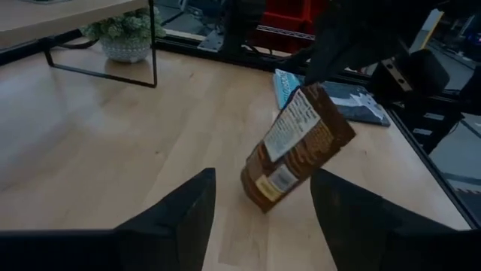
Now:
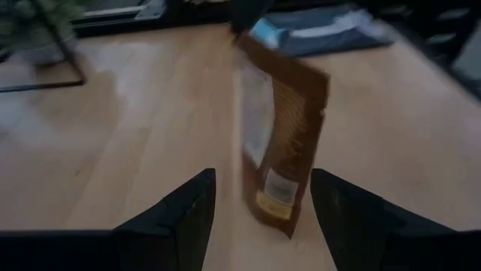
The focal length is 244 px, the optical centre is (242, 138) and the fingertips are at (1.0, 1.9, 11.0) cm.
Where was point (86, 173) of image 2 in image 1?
[162, 155]
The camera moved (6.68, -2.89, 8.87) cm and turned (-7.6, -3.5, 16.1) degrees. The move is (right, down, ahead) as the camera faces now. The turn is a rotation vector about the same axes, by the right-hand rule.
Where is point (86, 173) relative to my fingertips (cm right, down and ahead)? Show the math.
Same point in image 1: (162, 155)
Lens distortion: small
Corrected for the turn = (162, 155) rotated by (7.6, 3.5, -16.1) degrees = (182, 142)
Parallax in x = 182 - 86 = 96 px
Pixels from centre = 182 - 242 = -60 px
Depth = (focal length × move right - pixels from centre × move ahead) / parallax = (244 × 6.68 - (-60) × 8.87) / 96 = (1629.92 - (-532.2)) / 96 = 2162.12 / 96 = 22.5 cm
Right of the camera ≈ -14.6 cm
Down from the camera ≈ 3.3 cm
From the fingertips = (right, down, depth) - fingertips = (-14.6, 3.3, 22.5) - (1.0, 1.9, 11.0) = (-15.6, 1.4, 11.5) cm
Between the fingers? no
